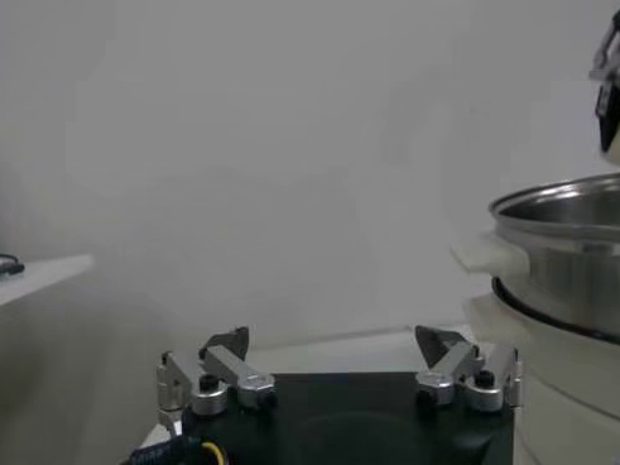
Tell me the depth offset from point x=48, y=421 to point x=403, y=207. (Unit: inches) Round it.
-4 inches
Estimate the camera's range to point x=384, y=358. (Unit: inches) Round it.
23 inches
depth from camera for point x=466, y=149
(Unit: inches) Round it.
24 inches
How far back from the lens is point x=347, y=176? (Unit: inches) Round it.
25 inches
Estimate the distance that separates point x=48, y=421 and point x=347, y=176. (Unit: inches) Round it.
28 inches
